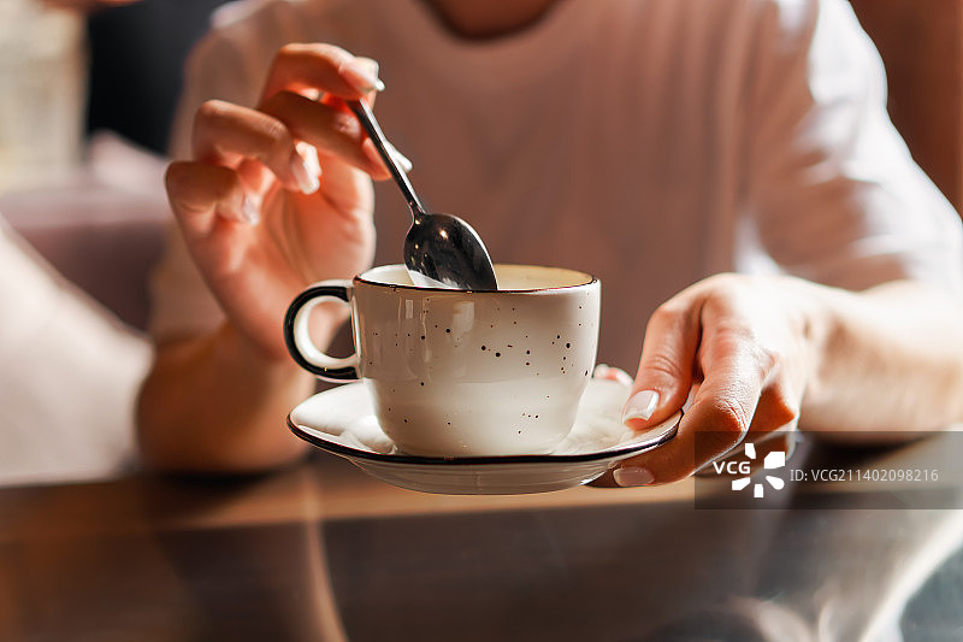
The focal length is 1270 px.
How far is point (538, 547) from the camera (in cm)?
54.7
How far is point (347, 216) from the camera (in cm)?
67.6
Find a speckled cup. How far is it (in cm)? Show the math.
Pixel: (462, 357)
Edge pixels: (287, 342), (592, 366)
Span in pixels = √((592 - 287)² + (366 - 342)²) = 306 px
True span ≈ 11.7 cm
Distance from the camera = focal length × true span / span in pixels = 1270 × 11.7 / 306 = 48.6 cm
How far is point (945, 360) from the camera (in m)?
0.717
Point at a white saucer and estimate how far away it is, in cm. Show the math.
Pixel: (479, 473)
Edge pixels: (291, 430), (671, 437)
Span in pixels = √((671 - 291)² + (437 - 430)²) = 380 px
True span ≈ 14.2 cm
Distance from the camera = focal length × true span / span in pixels = 1270 × 14.2 / 380 = 47.5 cm
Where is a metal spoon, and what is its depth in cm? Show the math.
Pixel: (432, 230)
Edge pixels: (350, 102), (471, 288)
Span in pixels = √((471 - 350)² + (288 - 102)²) = 222 px
True span ≈ 9.3 cm
Distance from the camera = focal length × true span / span in pixels = 1270 × 9.3 / 222 = 53.2 cm
